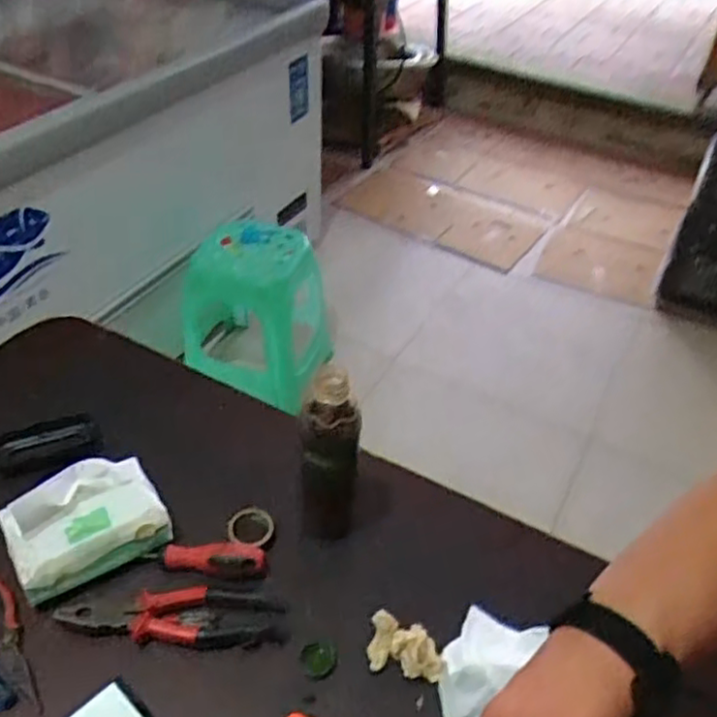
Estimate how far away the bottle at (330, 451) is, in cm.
68.1
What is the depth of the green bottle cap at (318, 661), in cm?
63.0
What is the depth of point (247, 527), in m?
0.709
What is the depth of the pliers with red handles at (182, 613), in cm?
63.9
